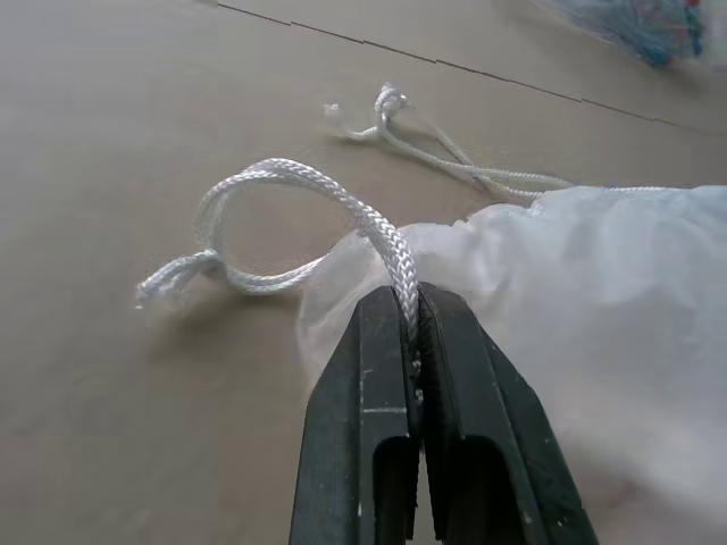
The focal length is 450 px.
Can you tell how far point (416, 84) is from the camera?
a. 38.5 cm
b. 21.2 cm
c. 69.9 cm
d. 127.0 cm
b
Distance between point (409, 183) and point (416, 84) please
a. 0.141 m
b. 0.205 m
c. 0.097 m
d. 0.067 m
d
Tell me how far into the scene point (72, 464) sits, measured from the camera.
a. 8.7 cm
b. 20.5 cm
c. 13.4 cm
a
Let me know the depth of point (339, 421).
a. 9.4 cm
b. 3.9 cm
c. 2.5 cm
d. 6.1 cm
d
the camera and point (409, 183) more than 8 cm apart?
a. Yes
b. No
a
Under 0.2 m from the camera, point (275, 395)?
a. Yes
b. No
a
